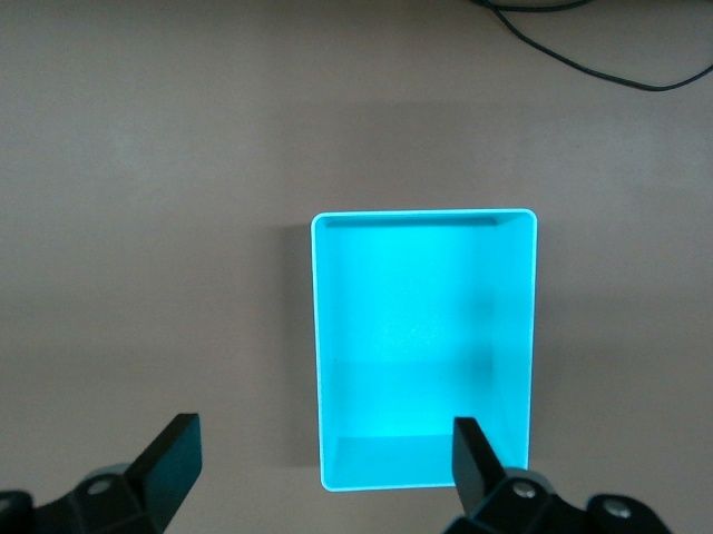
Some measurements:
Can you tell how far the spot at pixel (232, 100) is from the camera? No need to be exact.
528 mm
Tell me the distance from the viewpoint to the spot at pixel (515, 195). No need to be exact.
548 mm
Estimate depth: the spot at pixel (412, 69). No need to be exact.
526 mm
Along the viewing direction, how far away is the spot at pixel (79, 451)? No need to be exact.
583 mm
